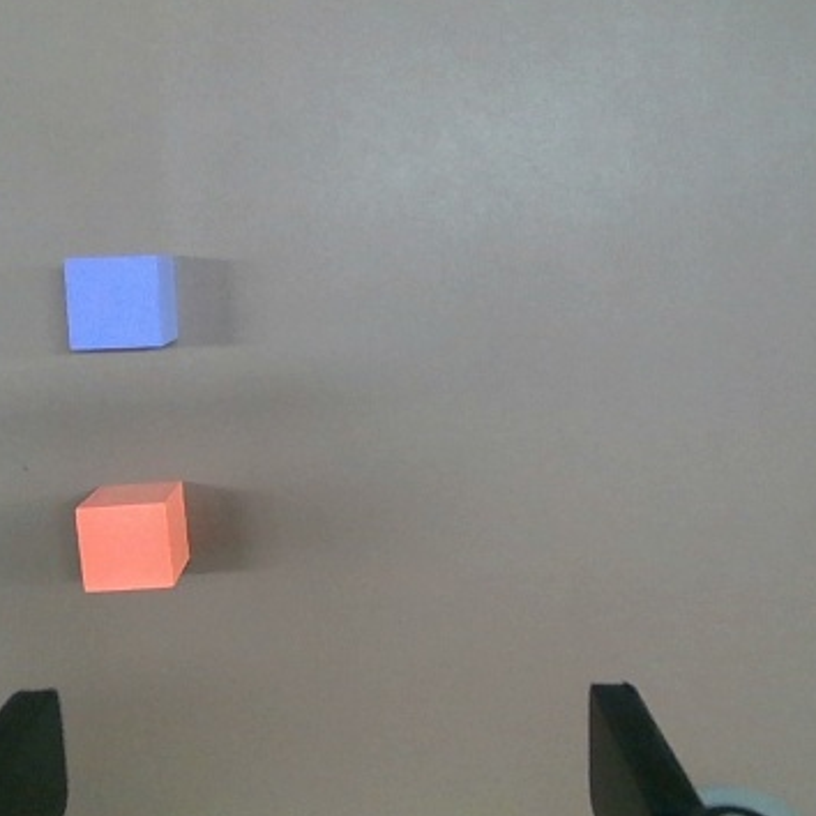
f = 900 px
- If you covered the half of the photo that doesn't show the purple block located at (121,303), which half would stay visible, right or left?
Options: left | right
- left
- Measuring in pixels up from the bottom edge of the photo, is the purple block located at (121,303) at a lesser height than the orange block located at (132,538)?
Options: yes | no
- no
